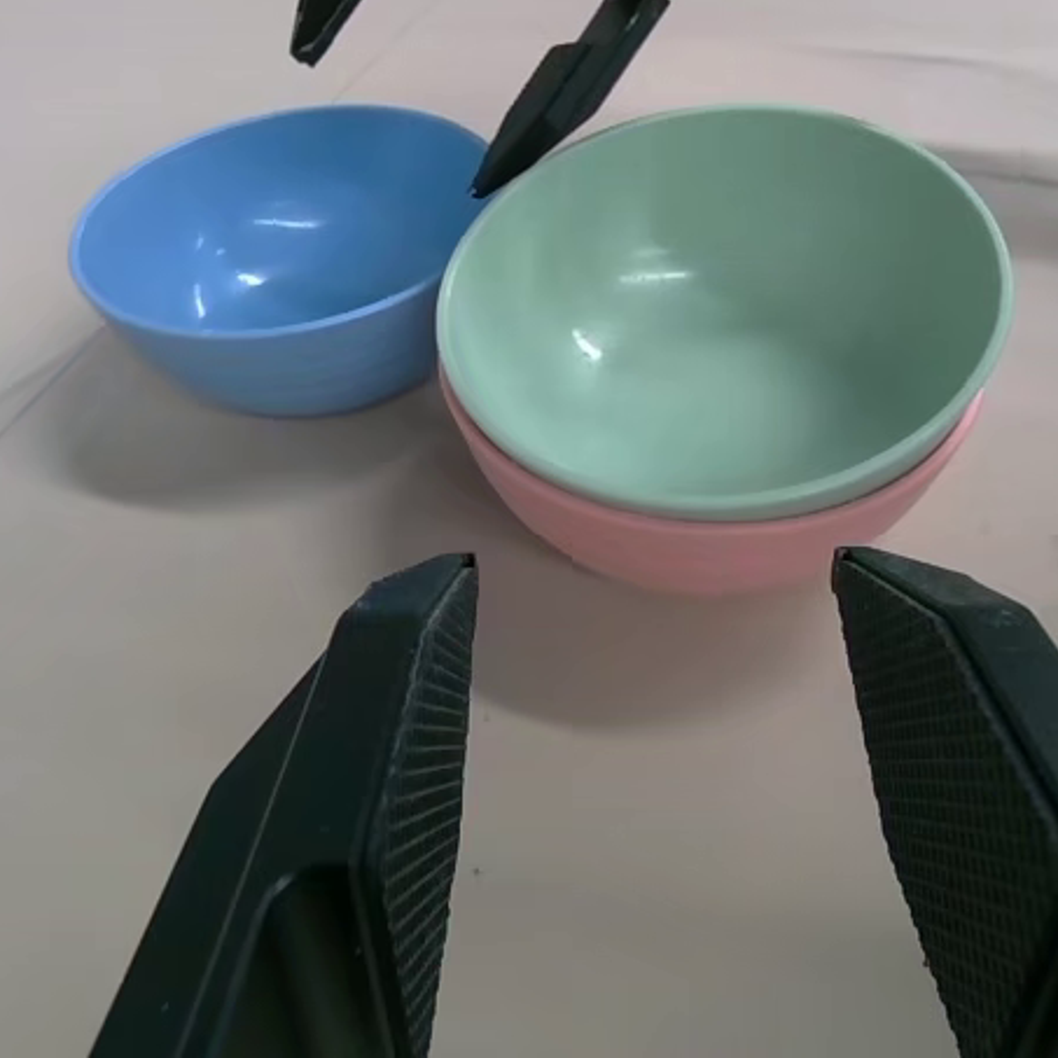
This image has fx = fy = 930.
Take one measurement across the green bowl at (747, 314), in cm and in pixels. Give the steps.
Actual span ≈ 14.0 cm
Endpoints: (440, 314), (1010, 314)
Span in pixels = 1010 - 440 = 570 px
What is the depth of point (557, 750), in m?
0.211
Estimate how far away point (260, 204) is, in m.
0.348
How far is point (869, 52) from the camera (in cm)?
44.7
